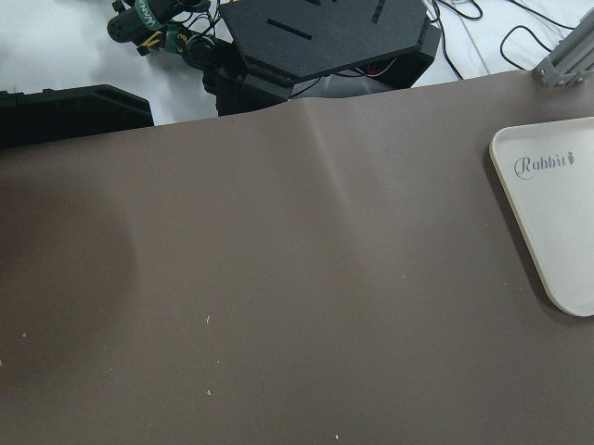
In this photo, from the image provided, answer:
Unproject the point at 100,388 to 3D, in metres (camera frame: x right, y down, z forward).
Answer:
(-0.158, 0.132, 0.346)

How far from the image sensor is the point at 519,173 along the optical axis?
1.612 ft

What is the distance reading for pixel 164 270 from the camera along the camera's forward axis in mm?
387

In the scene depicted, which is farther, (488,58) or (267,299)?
(488,58)

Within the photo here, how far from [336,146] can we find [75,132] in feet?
0.860

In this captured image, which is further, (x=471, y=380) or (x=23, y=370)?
(x=471, y=380)

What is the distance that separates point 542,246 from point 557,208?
55 millimetres

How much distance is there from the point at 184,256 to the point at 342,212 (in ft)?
0.529

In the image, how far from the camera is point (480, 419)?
39.0 centimetres

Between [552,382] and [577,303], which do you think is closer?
[552,382]

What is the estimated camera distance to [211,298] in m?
0.386

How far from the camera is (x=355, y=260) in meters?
0.423

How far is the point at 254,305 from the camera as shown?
0.390 m

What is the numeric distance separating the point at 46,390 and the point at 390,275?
1.023 ft

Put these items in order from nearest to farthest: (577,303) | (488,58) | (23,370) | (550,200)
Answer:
(23,370)
(577,303)
(550,200)
(488,58)

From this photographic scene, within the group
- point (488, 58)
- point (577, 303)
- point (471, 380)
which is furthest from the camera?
point (488, 58)

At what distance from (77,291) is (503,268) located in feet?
1.346

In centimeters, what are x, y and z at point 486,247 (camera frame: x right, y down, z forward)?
(19.9, 2.4, 45.4)

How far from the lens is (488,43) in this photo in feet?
2.342

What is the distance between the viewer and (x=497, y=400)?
39.8 centimetres

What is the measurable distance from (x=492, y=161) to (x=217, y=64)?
333 mm

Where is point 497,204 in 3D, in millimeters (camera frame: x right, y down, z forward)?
(221, -23, 476)

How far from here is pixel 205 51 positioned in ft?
1.727
